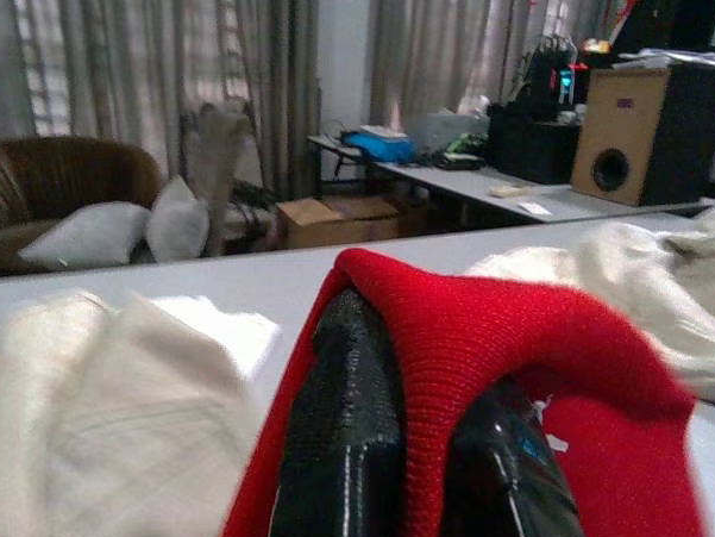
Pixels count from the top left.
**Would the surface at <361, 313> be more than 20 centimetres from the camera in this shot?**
No.

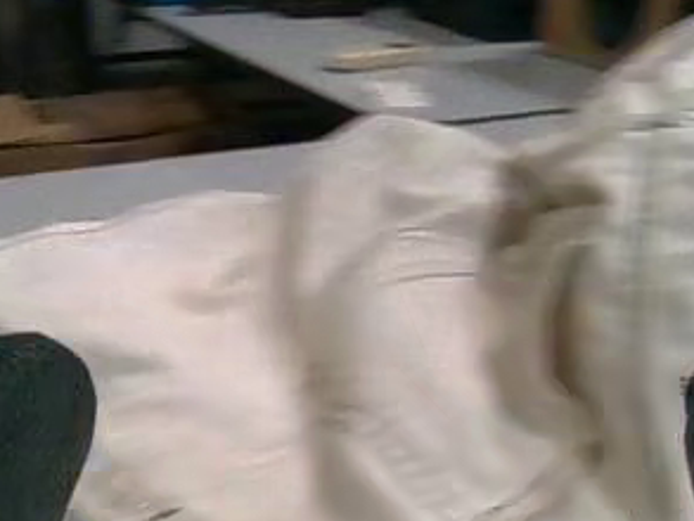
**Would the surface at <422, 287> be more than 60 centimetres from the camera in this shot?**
No.

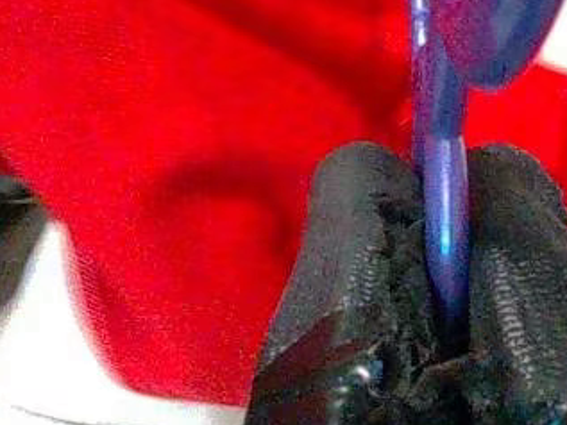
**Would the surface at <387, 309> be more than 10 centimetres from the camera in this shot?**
No.

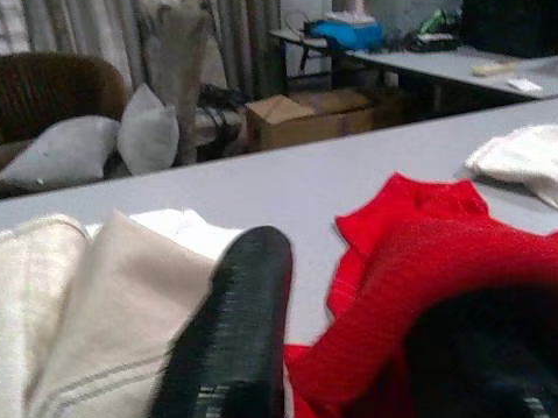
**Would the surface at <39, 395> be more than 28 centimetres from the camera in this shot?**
No.

